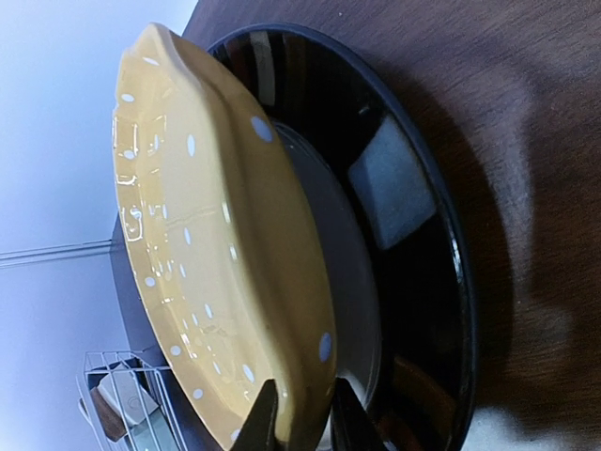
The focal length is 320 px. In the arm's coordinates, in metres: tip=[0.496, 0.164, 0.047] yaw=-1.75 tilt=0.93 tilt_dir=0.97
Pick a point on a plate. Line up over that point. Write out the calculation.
Plate: at (222, 303)
Going straight down, the gripper lands at: (344, 377)
Gap right in the image ≈ -0.059 m
Gap up in the image ≈ 0.016 m
Image right, in the arm's axes = (cos(yaw), sin(yaw)) = (cos(-1.75), sin(-1.75)) = (-0.178, -0.984)
Image up, in the arm's axes = (-sin(yaw), cos(yaw)) = (0.984, -0.178)
Move = gap right × image right + gap up × image up = -0.059 × (-0.178, -0.984) + 0.016 × (0.984, -0.178) = (0.026, 0.055) m
Target = tip + move = (0.496, 0.164) + (0.026, 0.055) = (0.522, 0.219) m
Distance to move = √(0.026² + 0.055²) = 0.061 m
Already lined up (within 0.02 m)? 0.061 ≥ 0.02, so no
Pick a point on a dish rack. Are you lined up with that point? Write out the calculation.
Dish rack: at (148, 371)
Going straight down, the gripper lands at: (344, 377)
Gap right in the image ≈ -0.288 m
Gap up in the image ≈ -0.137 m
Image right, in the arm's axes = (cos(yaw), sin(yaw)) = (cos(-1.75), sin(-1.75)) = (-0.178, -0.984)
Image up, in the arm's axes = (-sin(yaw), cos(yaw)) = (0.984, -0.178)
Move = gap right × image right + gap up × image up = -0.288 × (-0.178, -0.984) + (-0.137) × (0.984, -0.178) = (-0.084, 0.308) m
Target = tip + move = (0.496, 0.164) + (-0.084, 0.308) = (0.412, 0.472) m
Distance to move = √((-0.084)² + 0.308²) = 0.319 m
Lined up (within 0.02 m)? 0.319 ≥ 0.02, so no
